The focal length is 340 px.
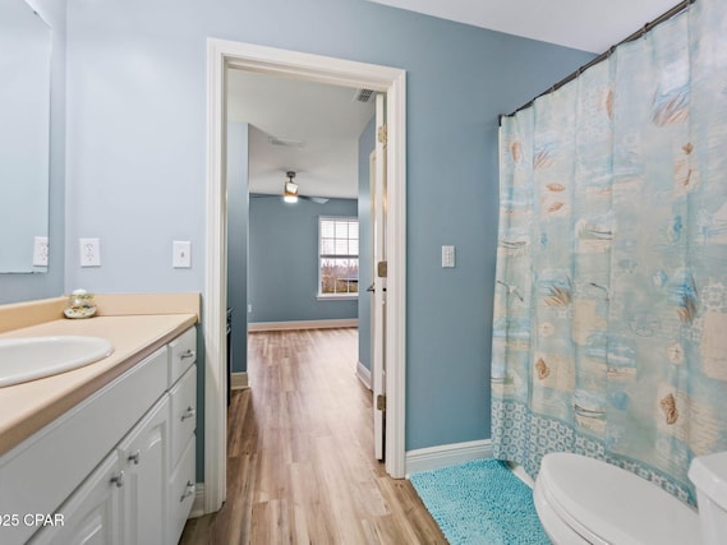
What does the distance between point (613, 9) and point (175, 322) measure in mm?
2538

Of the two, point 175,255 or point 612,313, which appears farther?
point 175,255

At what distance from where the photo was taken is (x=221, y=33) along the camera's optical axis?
154cm

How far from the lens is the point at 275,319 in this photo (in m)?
6.15

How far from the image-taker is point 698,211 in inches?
36.3

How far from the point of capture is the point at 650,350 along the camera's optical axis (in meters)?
1.08

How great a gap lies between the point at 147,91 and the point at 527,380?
2151 mm

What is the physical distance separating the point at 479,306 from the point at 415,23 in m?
1.52

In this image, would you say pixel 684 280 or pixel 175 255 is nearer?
pixel 684 280

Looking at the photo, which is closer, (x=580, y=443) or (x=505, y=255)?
(x=580, y=443)

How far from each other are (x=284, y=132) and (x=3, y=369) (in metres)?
2.86

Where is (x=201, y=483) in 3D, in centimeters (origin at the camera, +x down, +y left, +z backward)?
(93, 71, -154)

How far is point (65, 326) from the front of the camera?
4.10 ft

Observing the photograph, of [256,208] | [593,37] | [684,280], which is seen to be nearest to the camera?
[684,280]

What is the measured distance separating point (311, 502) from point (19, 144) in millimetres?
1811

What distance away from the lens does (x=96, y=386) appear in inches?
26.9

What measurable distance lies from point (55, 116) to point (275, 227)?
15.7 ft

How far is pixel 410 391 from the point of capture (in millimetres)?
1754

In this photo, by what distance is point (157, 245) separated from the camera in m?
1.51

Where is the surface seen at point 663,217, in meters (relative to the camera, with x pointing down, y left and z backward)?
(-0.18, -0.96, -1.04)

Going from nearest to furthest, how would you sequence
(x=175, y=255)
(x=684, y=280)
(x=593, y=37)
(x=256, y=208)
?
(x=684, y=280) < (x=175, y=255) < (x=593, y=37) < (x=256, y=208)

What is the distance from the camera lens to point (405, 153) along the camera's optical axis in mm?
1712

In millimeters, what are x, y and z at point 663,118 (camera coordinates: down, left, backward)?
(-492, -957, -1034)
